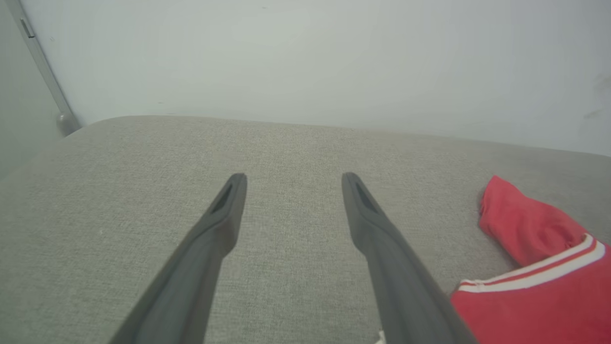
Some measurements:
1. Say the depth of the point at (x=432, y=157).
14.0 inches
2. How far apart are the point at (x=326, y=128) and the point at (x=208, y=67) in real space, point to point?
13.3 inches
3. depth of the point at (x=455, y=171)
13.0 inches
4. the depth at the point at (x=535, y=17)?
18.3 inches
